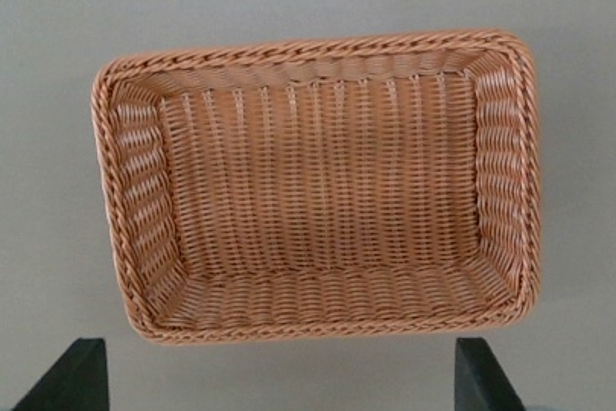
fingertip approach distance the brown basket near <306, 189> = 35.6 cm
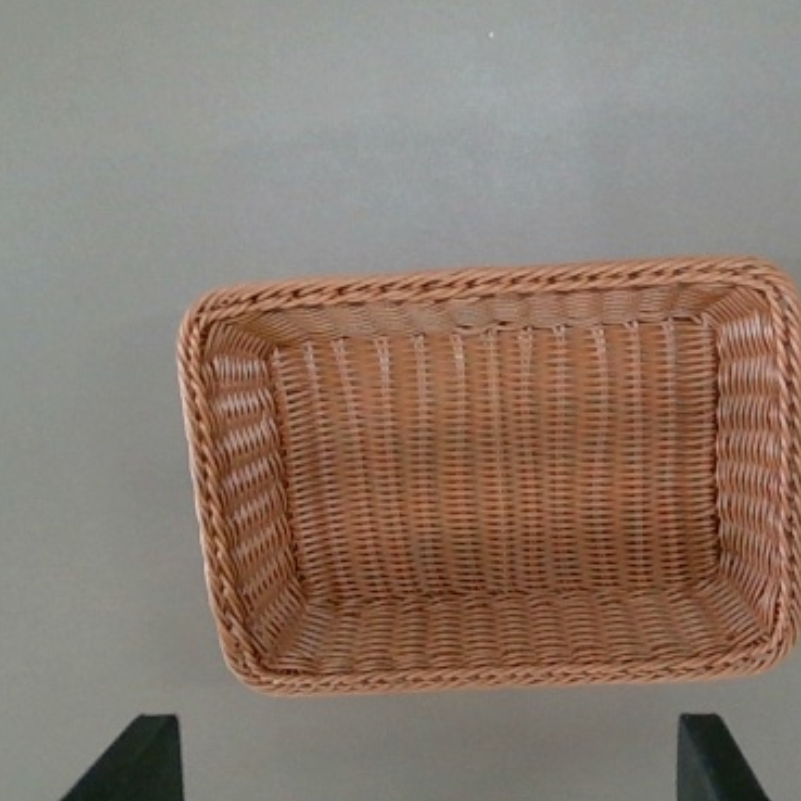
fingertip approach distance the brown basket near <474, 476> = 36.4 cm
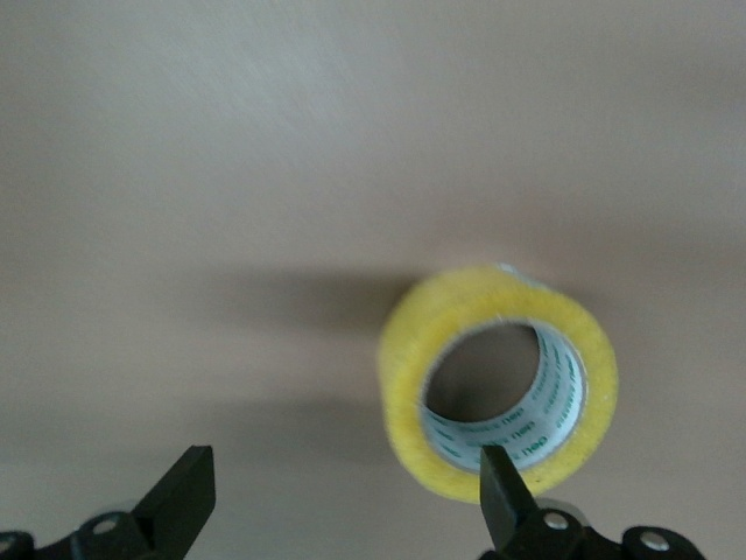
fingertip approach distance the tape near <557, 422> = 4.6 cm
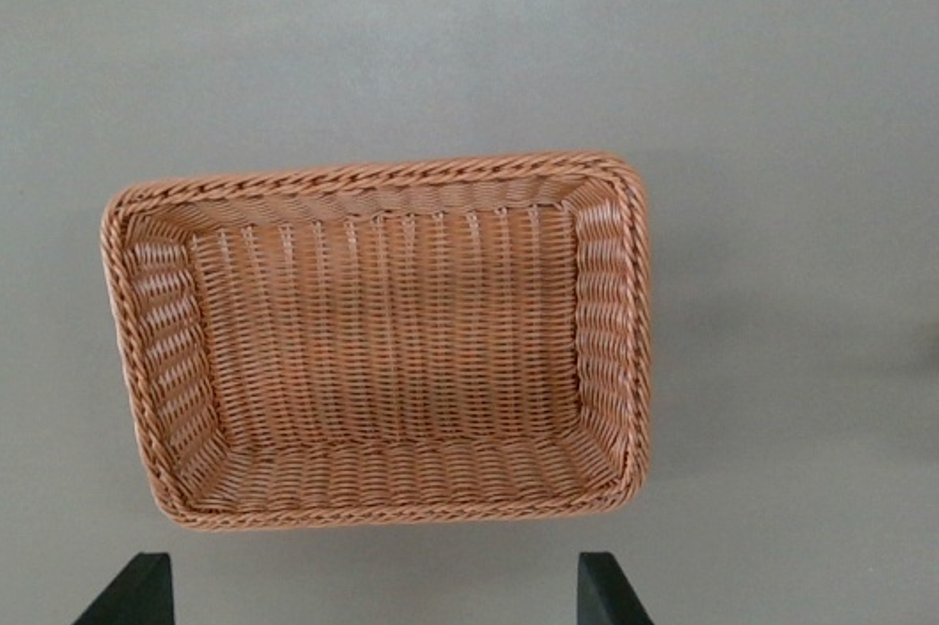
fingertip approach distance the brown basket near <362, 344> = 33.8 cm
